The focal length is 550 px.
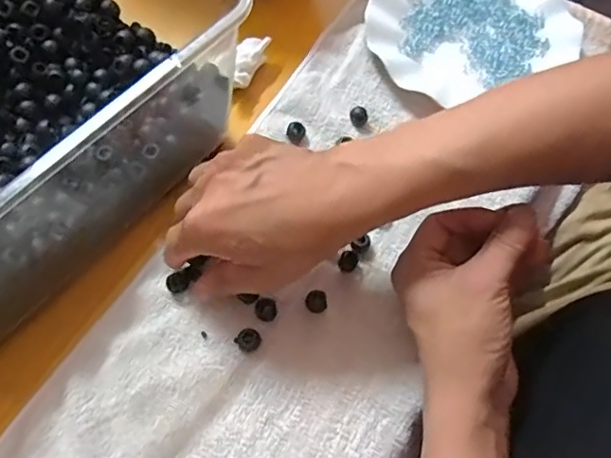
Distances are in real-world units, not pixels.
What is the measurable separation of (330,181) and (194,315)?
0.142 metres

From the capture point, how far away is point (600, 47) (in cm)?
50.3

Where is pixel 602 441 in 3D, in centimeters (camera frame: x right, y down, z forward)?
(20.5, 14.7, 38.2)

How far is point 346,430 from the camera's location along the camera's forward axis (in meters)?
0.355

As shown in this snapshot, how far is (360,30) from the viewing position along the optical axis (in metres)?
0.483

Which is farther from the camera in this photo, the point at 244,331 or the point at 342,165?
the point at 244,331

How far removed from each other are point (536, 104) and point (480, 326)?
0.431 ft

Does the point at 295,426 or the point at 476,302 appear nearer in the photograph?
the point at 476,302

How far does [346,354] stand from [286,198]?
124 millimetres

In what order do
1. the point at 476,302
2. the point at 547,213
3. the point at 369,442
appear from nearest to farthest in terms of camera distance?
the point at 476,302, the point at 369,442, the point at 547,213

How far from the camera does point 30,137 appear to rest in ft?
1.329

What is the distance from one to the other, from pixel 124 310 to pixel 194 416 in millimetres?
89

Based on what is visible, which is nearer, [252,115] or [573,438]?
[573,438]

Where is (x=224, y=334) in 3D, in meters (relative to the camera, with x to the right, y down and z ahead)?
(-0.055, 0.072, 0.378)

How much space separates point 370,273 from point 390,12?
0.786 ft

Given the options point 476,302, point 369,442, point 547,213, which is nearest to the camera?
point 476,302

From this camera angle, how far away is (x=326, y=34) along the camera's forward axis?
50.7 cm

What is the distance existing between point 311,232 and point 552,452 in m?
0.238

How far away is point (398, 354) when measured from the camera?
37.8 centimetres

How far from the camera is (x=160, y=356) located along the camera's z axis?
373mm

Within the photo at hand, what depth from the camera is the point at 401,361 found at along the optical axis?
0.376 m

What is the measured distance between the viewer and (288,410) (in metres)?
0.361

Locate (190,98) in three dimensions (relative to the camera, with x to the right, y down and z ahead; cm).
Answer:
(-9.3, -10.5, 44.8)
